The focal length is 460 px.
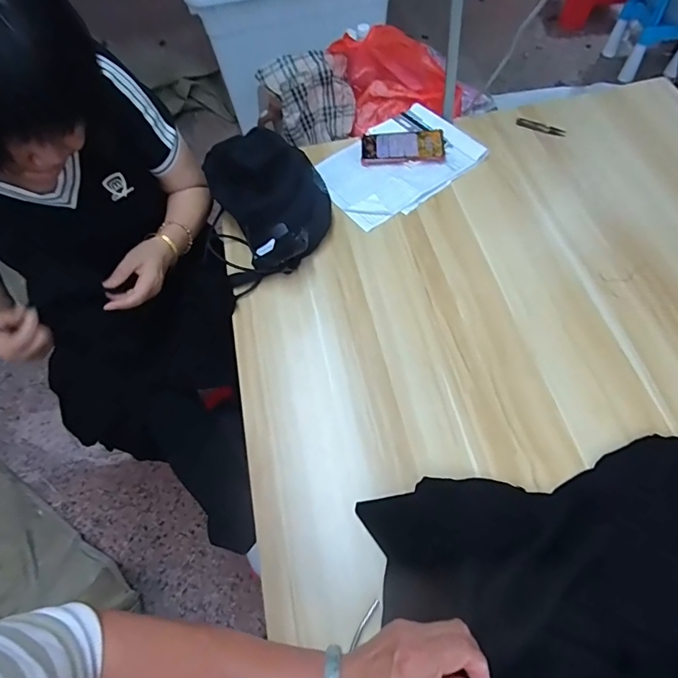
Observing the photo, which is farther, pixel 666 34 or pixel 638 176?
pixel 666 34

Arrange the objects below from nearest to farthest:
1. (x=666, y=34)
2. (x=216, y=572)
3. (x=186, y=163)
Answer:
(x=186, y=163), (x=216, y=572), (x=666, y=34)

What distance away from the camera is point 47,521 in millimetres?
1355

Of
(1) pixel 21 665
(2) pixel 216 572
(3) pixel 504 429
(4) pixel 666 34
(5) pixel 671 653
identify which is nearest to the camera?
(1) pixel 21 665

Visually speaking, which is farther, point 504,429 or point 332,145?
point 332,145

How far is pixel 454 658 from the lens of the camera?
331 mm

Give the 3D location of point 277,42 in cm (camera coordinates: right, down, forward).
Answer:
(-23.0, -110.2, 170.6)

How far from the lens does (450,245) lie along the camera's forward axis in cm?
82.8

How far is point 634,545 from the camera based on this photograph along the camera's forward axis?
0.48m

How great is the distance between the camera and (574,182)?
2.912 feet

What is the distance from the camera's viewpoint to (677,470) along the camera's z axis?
1.882 feet

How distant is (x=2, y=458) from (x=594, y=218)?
1.81 m

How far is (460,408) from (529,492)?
0.14 meters

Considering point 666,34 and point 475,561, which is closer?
point 475,561

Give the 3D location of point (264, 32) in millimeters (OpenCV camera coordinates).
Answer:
(-270, -1115, 1670)

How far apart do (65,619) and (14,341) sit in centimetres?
45.9

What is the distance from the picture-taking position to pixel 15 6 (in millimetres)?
447

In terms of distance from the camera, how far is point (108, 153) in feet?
2.29

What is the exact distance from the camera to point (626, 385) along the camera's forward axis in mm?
668

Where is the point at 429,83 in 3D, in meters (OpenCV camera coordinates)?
(0.209, -0.587, 1.058)

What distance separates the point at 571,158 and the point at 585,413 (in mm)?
543

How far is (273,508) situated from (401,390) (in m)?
0.25

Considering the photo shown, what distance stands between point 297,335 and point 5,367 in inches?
56.50
